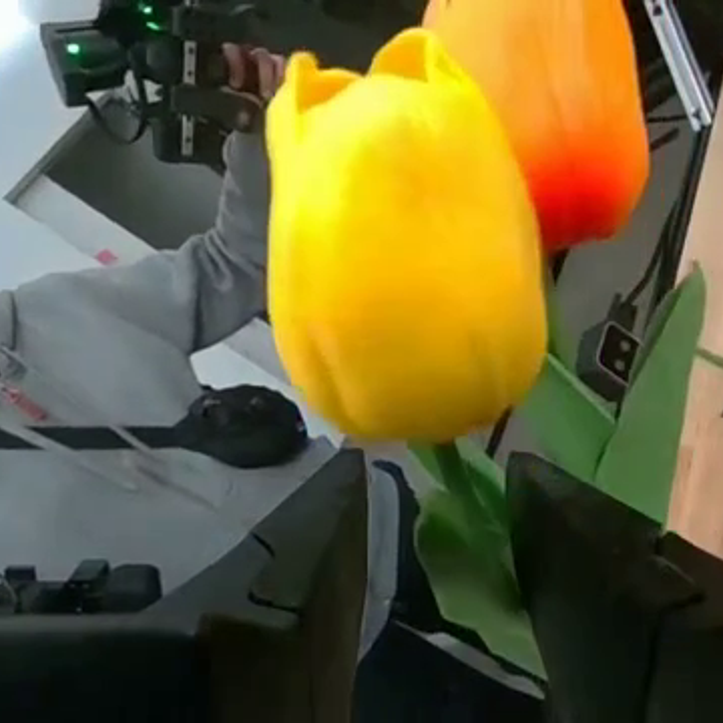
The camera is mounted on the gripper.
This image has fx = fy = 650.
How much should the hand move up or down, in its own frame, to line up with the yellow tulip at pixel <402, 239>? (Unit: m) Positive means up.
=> 0.041
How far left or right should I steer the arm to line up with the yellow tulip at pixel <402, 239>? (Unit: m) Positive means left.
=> 0.008
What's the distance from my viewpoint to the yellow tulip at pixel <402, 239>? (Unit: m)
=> 0.081
